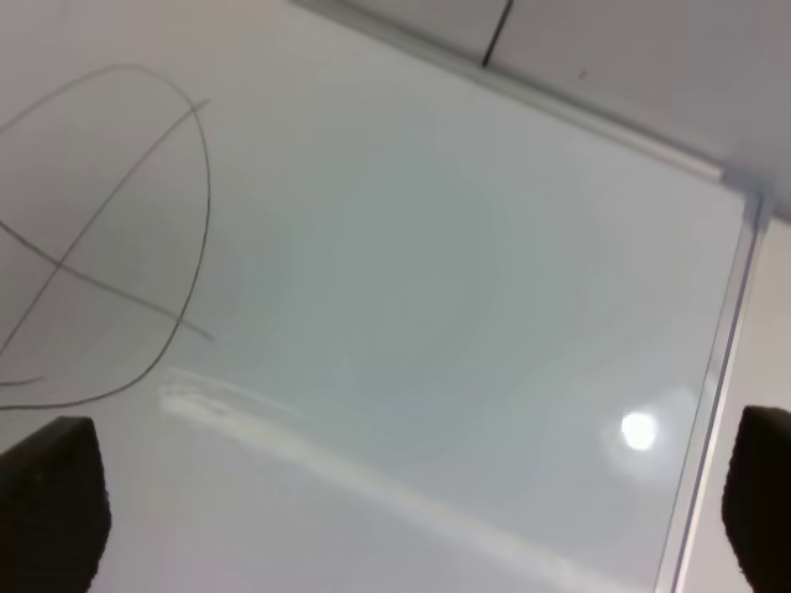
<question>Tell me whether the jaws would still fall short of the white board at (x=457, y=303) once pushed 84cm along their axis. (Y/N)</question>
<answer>N.</answer>
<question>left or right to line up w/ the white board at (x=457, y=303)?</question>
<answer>right</answer>
